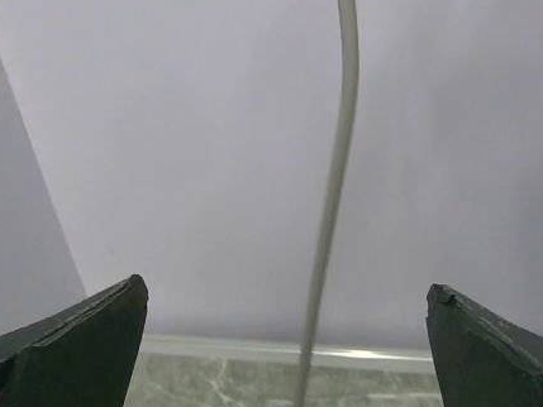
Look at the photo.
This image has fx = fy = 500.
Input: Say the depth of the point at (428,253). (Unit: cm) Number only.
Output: 55.5
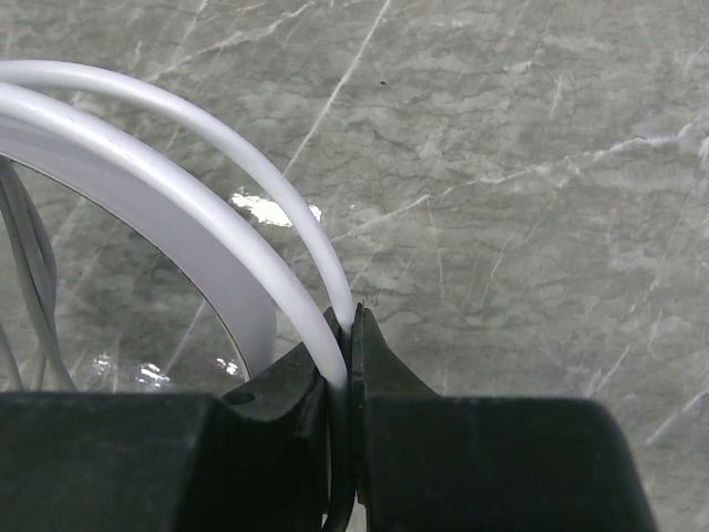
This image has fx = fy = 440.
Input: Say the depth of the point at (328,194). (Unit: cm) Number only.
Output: 27.3
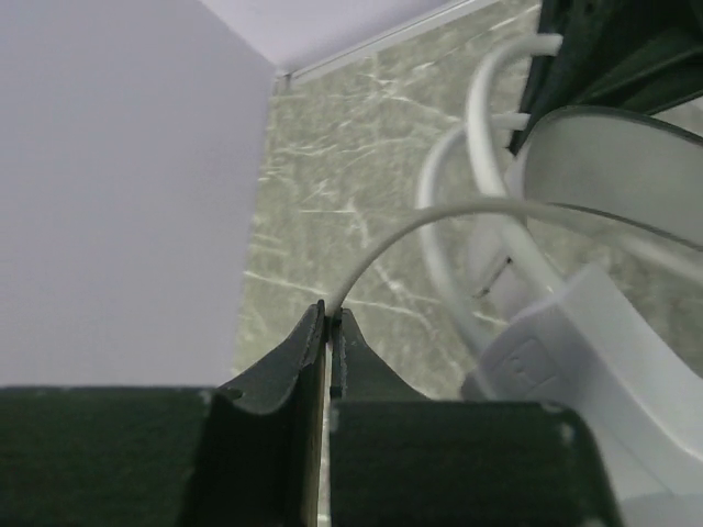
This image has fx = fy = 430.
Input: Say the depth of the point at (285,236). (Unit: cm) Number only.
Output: 65.3
